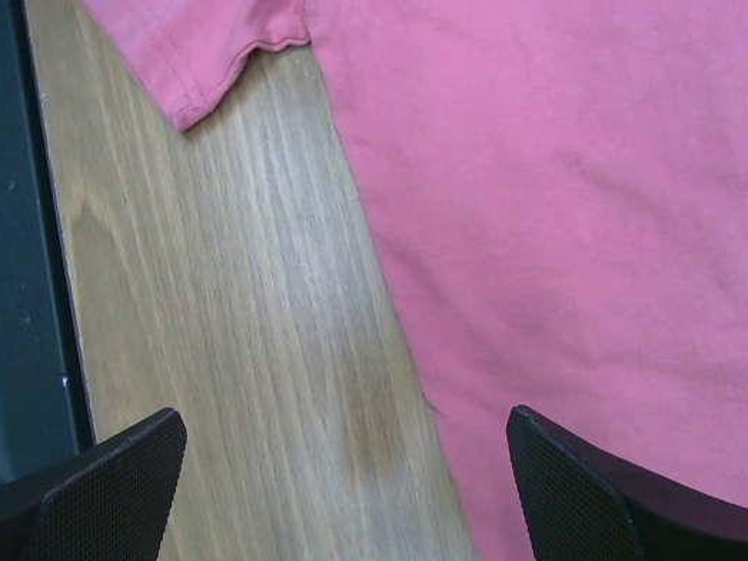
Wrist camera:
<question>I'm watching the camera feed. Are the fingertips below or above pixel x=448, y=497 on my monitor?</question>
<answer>Above.</answer>
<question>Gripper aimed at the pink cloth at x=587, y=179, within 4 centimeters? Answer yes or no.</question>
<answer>No.</answer>
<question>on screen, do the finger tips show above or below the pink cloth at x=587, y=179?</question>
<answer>Below.</answer>
